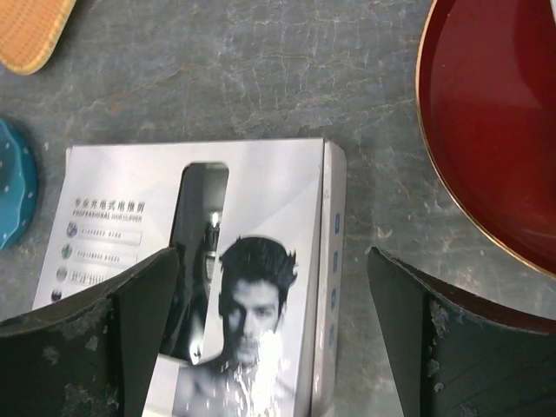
(1) To center the gripper on the box @ (254, 208), go left or right?
Solution: left
(2) how far in front of the tool tip is the box @ (254, 208), along the approach
Give it in centimetres.
Solution: 8.1 centimeters
